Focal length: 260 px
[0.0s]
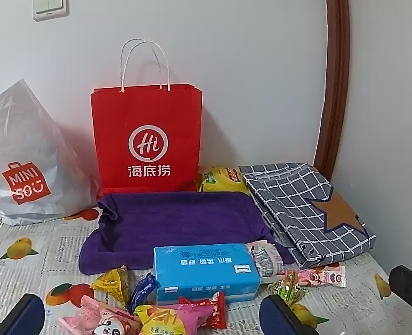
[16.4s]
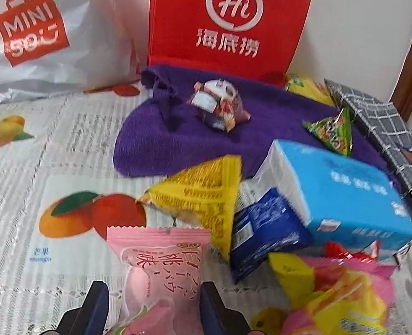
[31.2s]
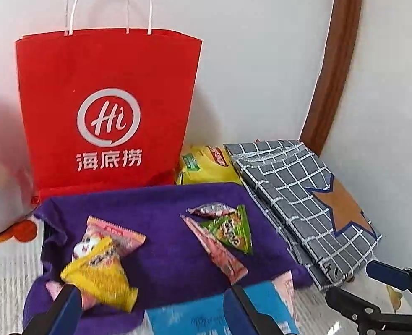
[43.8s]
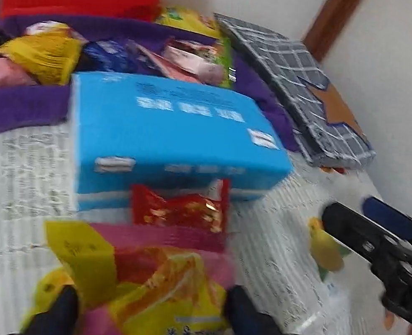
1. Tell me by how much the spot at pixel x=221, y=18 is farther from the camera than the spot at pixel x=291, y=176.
By about 0.153 metres.
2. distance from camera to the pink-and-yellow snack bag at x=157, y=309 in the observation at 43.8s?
It's about 0.079 metres away.
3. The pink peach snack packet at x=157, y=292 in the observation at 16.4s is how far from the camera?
Roughly 0.092 metres.
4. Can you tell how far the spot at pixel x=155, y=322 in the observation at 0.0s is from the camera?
Estimated at 0.253 metres.
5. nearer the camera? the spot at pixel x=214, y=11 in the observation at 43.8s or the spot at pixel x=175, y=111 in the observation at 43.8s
The spot at pixel x=175, y=111 in the observation at 43.8s sits closer.
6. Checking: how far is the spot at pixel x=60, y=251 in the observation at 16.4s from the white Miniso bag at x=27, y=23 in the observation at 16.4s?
Just about 0.288 metres.
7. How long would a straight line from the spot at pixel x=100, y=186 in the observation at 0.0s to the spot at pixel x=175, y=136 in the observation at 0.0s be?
0.238 metres or so.
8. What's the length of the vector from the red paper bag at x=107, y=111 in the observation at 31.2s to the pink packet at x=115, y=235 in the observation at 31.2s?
roughly 0.159 metres
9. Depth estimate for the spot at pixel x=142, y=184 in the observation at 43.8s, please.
The spot at pixel x=142, y=184 in the observation at 43.8s sits about 0.143 metres away.
